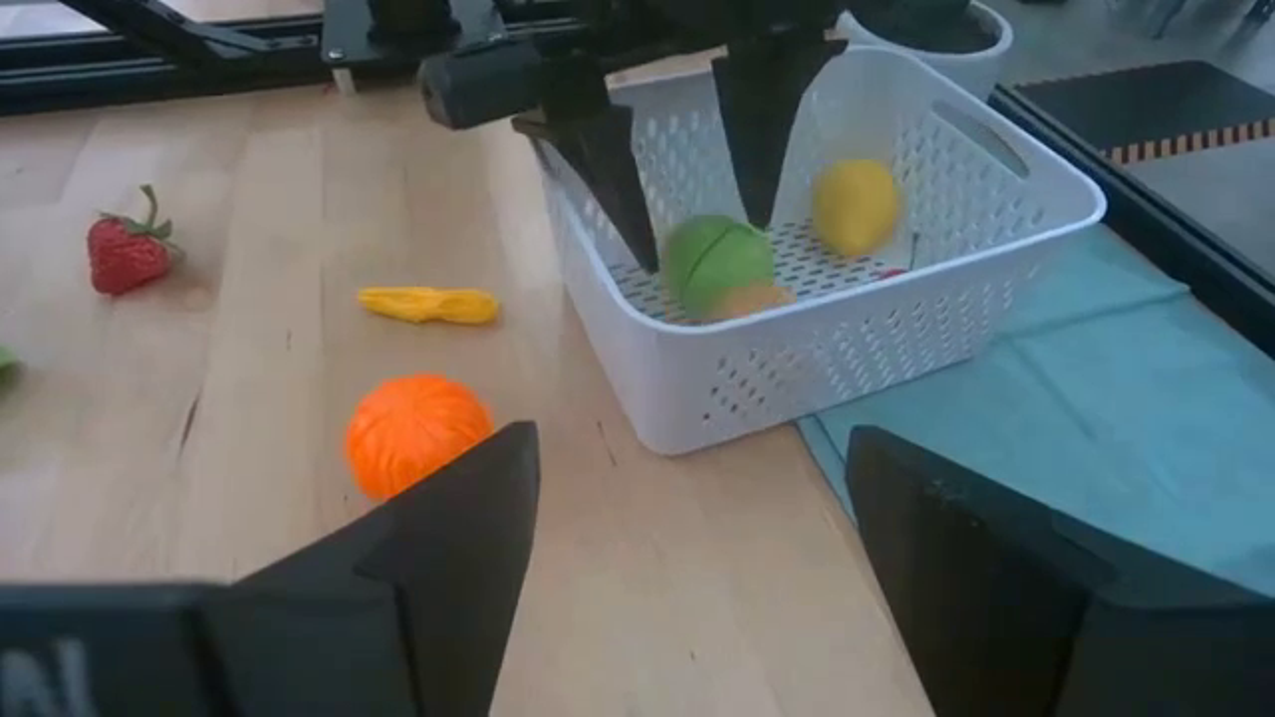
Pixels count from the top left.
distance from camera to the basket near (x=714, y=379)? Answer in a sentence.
The basket near (x=714, y=379) appears at a camera distance of 222 mm.
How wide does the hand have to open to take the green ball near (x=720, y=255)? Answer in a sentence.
Side to side, the width of the green ball near (x=720, y=255) is about 49 mm.
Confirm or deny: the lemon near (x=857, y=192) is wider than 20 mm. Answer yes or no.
Yes
